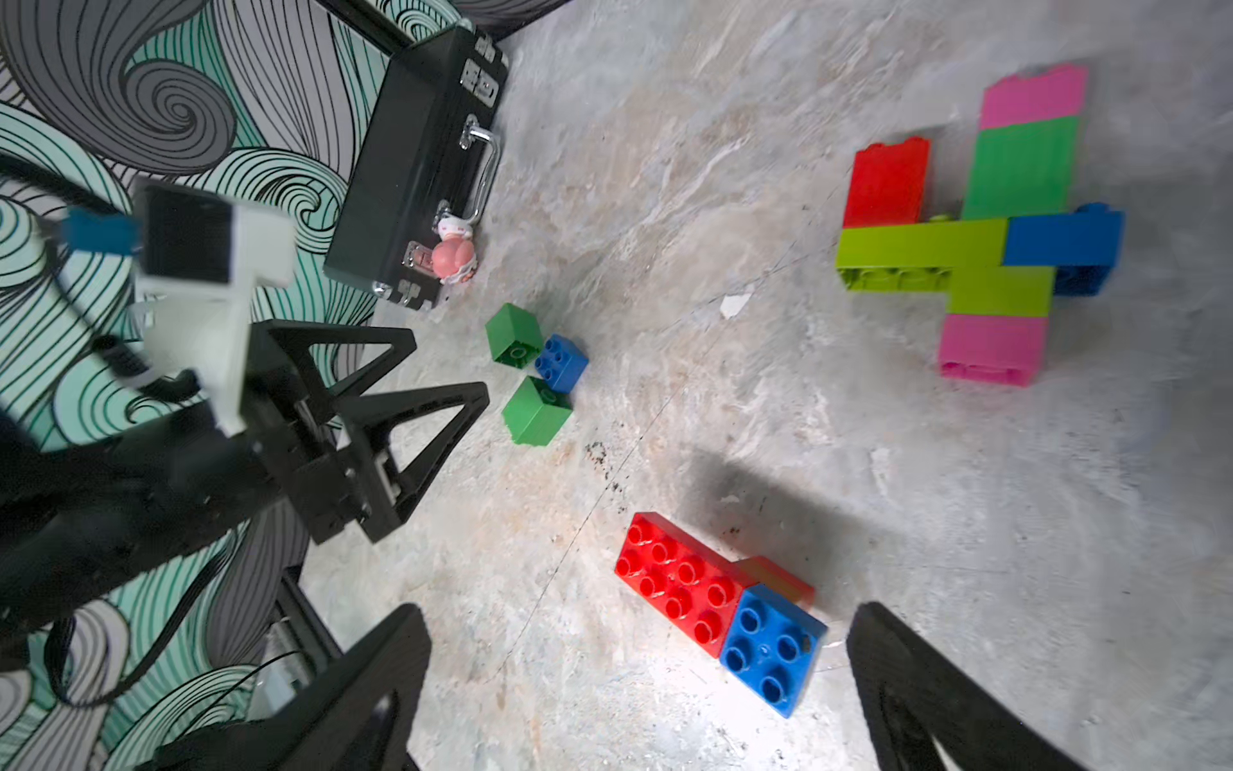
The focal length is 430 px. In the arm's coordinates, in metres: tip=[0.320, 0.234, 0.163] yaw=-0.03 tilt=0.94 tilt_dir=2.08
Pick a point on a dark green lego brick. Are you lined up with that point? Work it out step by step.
Dark green lego brick: pixel (537, 410)
Where the gripper would land if it went straight down: (814, 573)
Error right in the picture: about -0.177 m
Error up in the picture: about 0.096 m
Picture right, in the arm's axes = (cos(yaw), sin(yaw)) = (cos(-0.03), sin(-0.03)) = (1.000, -0.030)
Picture up, in the arm's axes = (-sin(yaw), cos(yaw)) = (0.030, 1.000)
Move = error right * picture right + error up * picture up = -0.177 * (1.000, -0.030) + 0.096 * (0.030, 1.000) = (-0.174, 0.101) m
Goal = tip + move = (0.320, 0.234) + (-0.174, 0.101) = (0.146, 0.335) m
Length of the move = sqrt((-0.174)^2 + 0.101^2) = 0.201 m
Lined up (within 0.02 m)? 0.201 >= 0.02, so no
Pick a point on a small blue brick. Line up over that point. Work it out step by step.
Small blue brick: pixel (562, 362)
Where the gripper would land if it went straight down: (814, 573)
Error right in the picture: about -0.164 m
Error up in the picture: about 0.132 m
Picture right, in the arm's axes = (cos(yaw), sin(yaw)) = (cos(-0.03), sin(-0.03)) = (1.000, -0.030)
Picture up, in the arm's axes = (-sin(yaw), cos(yaw)) = (0.030, 1.000)
Move = error right * picture right + error up * picture up = -0.164 * (1.000, -0.030) + 0.132 * (0.030, 1.000) = (-0.160, 0.137) m
Goal = tip + move = (0.320, 0.234) + (-0.160, 0.137) = (0.160, 0.371) m
Length of the move = sqrt((-0.160)^2 + 0.137^2) = 0.211 m
Already lined up (within 0.02 m)? 0.211 >= 0.02, so no
